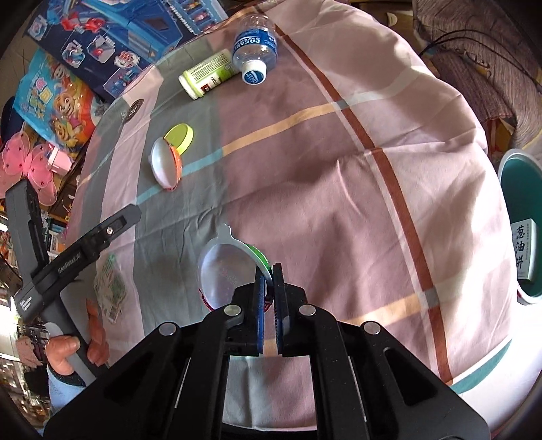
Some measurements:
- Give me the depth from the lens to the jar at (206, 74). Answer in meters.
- 0.246 metres
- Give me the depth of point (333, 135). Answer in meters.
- 0.176 metres
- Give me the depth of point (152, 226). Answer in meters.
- 0.234 metres
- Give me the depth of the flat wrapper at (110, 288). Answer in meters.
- 0.203 metres
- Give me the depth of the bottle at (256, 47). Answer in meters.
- 0.201 metres
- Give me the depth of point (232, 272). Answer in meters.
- 0.130 metres
